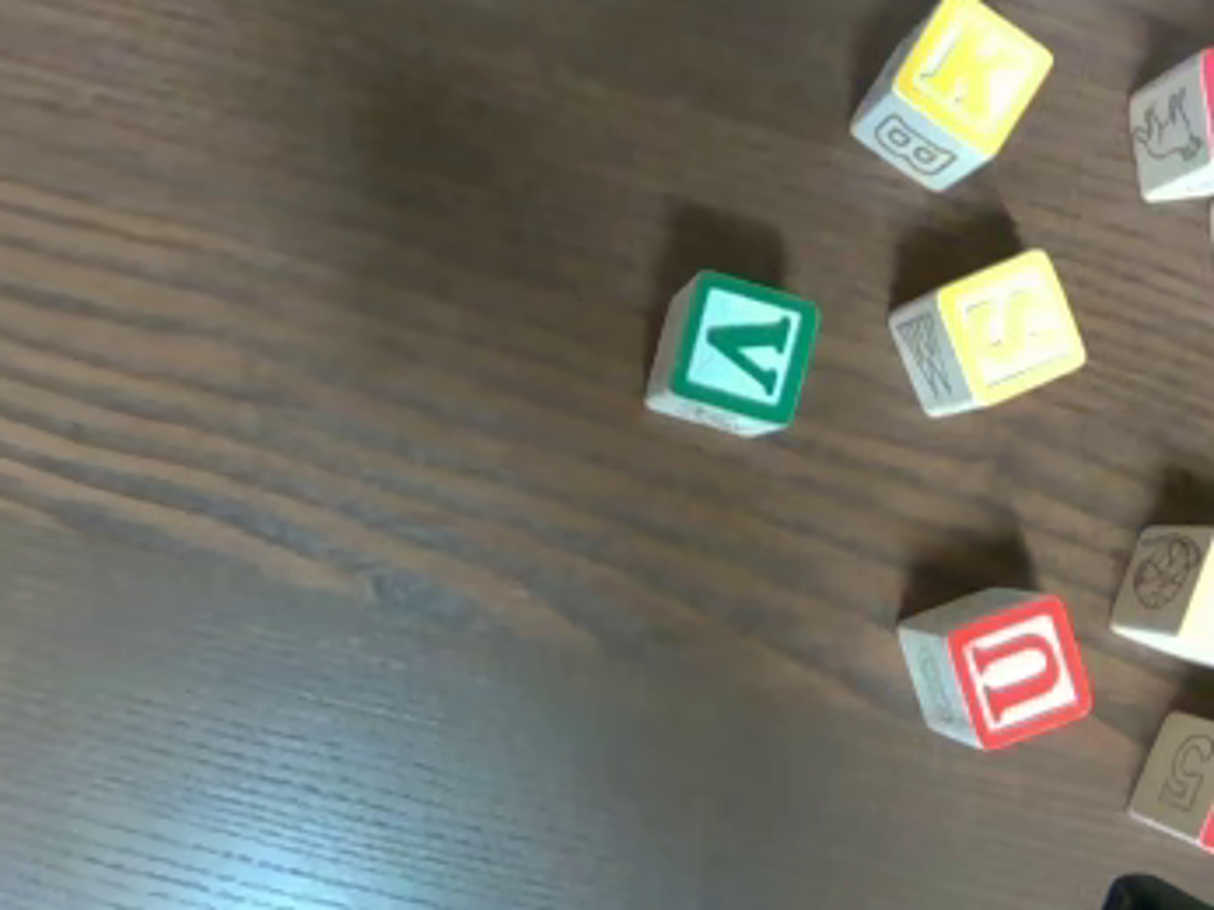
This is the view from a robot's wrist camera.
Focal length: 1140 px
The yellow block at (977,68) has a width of 3.1 cm.
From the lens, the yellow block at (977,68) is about 26.6 cm away.
